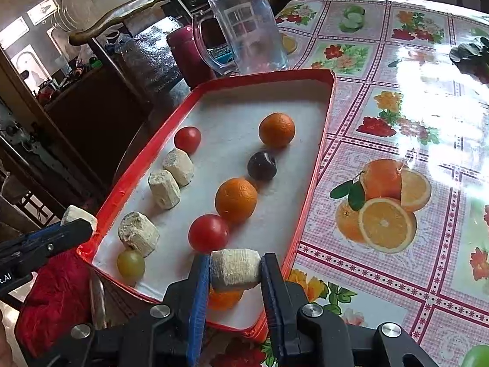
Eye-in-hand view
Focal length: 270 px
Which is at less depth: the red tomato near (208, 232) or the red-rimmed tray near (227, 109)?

red tomato

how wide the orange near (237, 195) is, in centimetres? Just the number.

3.5

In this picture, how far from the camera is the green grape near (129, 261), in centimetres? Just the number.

20.9

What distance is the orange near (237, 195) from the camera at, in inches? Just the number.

8.1

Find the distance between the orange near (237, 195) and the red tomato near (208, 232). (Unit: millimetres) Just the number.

36

